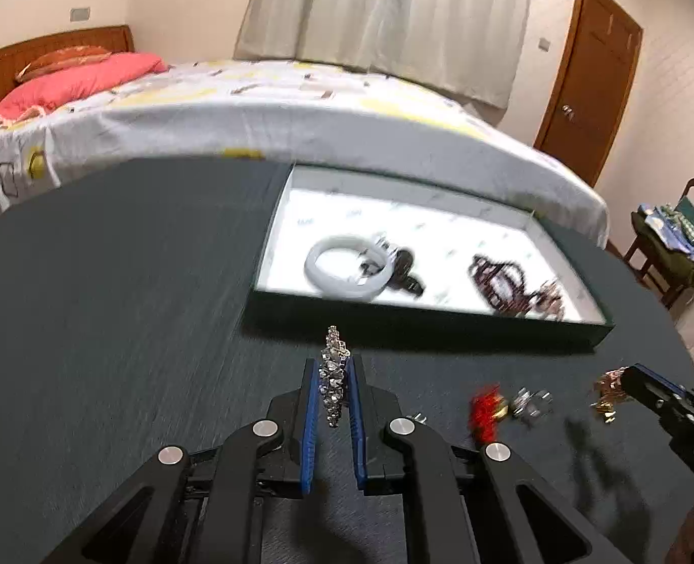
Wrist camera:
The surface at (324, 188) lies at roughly 35 cm from the camera.
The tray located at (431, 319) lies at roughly 19 cm from the camera.
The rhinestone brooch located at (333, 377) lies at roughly 12 cm from the camera.
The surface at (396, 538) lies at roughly 11 cm from the camera.
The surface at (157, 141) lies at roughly 45 cm from the camera.
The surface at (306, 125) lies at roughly 47 cm from the camera.
